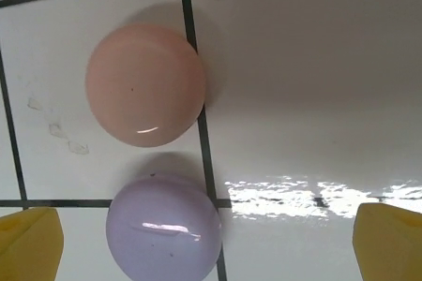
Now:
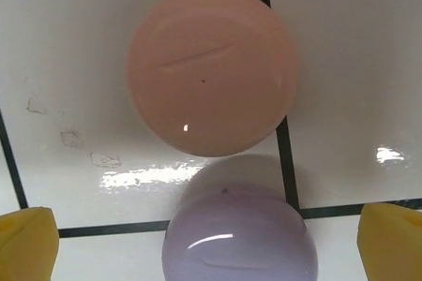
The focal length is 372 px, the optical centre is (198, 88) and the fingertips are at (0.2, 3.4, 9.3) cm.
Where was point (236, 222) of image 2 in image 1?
[158, 200]
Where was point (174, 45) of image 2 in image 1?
[116, 65]
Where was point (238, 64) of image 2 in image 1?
[158, 80]
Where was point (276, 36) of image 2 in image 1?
[185, 62]
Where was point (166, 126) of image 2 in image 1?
[111, 124]
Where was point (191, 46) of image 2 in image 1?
[127, 66]
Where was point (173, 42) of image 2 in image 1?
[115, 63]
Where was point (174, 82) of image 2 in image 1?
[116, 92]
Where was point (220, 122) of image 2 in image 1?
[146, 122]
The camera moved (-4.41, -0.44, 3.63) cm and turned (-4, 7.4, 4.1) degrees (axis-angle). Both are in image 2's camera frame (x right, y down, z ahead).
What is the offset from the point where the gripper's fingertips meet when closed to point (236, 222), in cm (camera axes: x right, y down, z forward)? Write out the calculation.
In image 1: (158, 200)
Lens distortion: small
With the camera's turn undone = (158, 200) rotated by (4, -7.4, -4.1) degrees = (117, 179)
Parallax in x = 117 - 236 = -119 px
Pixels from centre = 117 - 198 = -81 px
Depth = (focal length × move right - pixels from centre × move ahead) / parallax = (372 × (-4.41) - (-81) × 3.63) / (-119) = (-1640.52 - (-294.03)) / (-119) = -1346.49 / (-119) = 11.3 cm
Right of the camera = (x - centre x) × depth / focal length = (236 - 198) × 11.3 / 372 = 1.2 cm
Down from the camera = (y - centre y) × depth / focal length = (222 - 88) × 11.3 / 372 = 4.1 cm
Offset = (right, down, depth) - fingertips = (1.2, 4.1, 11.3) - (0.2, 3.4, 9.3) = (1.0, 0.7, 2.0) cm
Between the fingers? maybe
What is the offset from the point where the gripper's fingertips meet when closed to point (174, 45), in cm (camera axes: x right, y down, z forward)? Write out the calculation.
In image 1: (116, 65)
Lens distortion: small
With the camera's turn undone = (116, 65) rotated by (4, -7.4, -4.1) degrees = (61, 45)
Parallax in x = 61 - 174 = -113 px
Pixels from centre = 61 - 198 = -137 px
Depth = (focal length × move right - pixels from centre × move ahead) / parallax = (372 × (-4.41) - (-137) × 3.63) / (-113) = (-1640.52 - (-497.31)) / (-113) = -1143.21 / (-113) = 10.1 cm
Right of the camera = (x - centre x) × depth / focal length = (174 - 198) × 10.1 / 372 = -0.7 cm
Down from the camera = (y - centre y) × depth / focal length = (45 - 88) × 10.1 / 372 = -1.2 cm
Offset = (right, down, depth) - fingertips = (-0.7, -1.2, 10.1) - (0.2, 3.4, 9.3) = (-0.9, -4.6, 0.8) cm
Between the fingers? no
